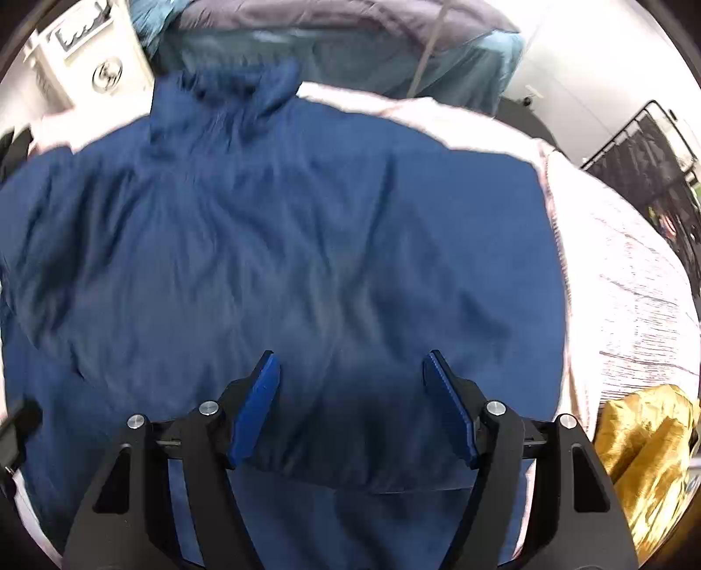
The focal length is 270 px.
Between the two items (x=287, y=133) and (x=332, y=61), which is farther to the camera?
(x=332, y=61)

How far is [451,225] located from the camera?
15.3 centimetres

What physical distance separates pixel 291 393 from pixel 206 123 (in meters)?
0.271

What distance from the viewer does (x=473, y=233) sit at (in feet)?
0.493

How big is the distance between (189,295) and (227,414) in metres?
0.113

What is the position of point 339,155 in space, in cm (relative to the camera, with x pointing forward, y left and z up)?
(17.6, 0.6, 9.4)

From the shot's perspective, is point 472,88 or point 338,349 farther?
point 472,88

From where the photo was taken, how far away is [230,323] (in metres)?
0.154

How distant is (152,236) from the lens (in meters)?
0.163

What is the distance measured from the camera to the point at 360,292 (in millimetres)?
154

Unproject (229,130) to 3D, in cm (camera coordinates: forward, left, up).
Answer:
(20.3, 11.2, 14.7)

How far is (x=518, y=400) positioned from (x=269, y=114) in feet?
0.940

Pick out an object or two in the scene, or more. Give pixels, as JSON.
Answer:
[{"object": "white bedcover", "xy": [622, 281]}, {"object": "crumpled yellow cloth", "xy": [649, 456]}]

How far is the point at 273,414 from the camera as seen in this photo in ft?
0.455

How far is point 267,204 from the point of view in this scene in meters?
0.168

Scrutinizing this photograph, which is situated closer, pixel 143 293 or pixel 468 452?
pixel 468 452

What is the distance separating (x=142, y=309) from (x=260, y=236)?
0.339 feet

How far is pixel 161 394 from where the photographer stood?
0.450ft
